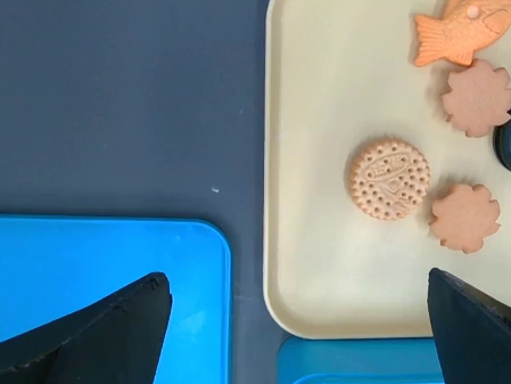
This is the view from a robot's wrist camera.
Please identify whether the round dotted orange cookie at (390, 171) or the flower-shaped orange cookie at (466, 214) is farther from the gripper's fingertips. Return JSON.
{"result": "flower-shaped orange cookie"}
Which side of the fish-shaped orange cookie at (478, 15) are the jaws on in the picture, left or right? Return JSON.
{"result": "left"}
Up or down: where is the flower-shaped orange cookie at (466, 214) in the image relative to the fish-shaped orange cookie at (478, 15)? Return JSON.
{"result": "down"}
